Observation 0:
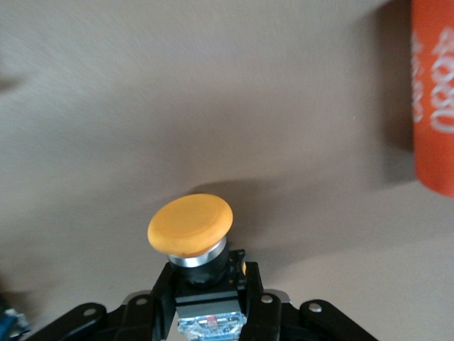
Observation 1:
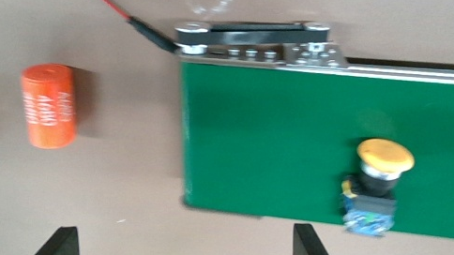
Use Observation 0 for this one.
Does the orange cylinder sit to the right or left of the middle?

right

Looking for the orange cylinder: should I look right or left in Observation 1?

left

